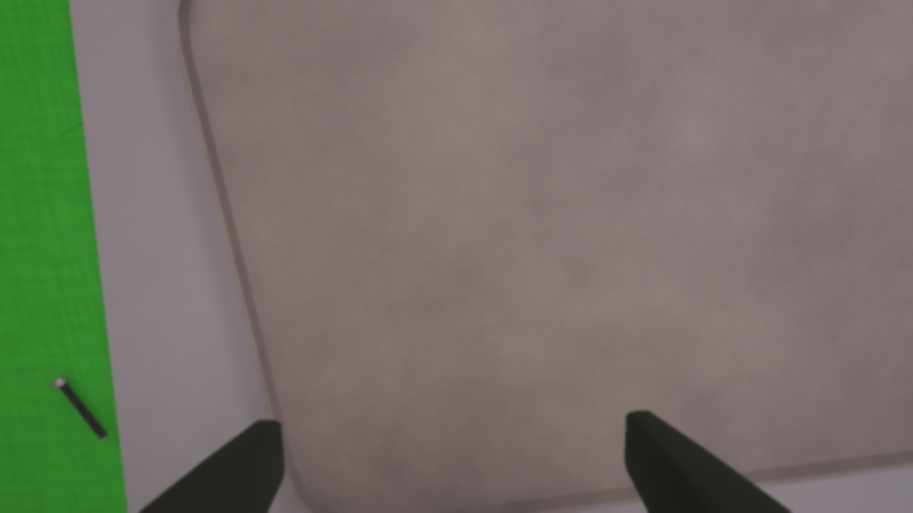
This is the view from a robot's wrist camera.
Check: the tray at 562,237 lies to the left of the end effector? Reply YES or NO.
NO.
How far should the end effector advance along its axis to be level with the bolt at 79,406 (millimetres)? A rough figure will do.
115 millimeters.
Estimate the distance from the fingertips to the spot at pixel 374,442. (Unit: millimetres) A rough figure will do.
132 millimeters.
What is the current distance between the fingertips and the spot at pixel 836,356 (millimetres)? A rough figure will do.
189 millimeters.
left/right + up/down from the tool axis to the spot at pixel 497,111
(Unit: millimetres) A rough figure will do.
Right 17 millimeters and up 70 millimeters.
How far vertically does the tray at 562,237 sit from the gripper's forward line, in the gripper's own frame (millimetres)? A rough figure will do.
Up 24 millimeters.
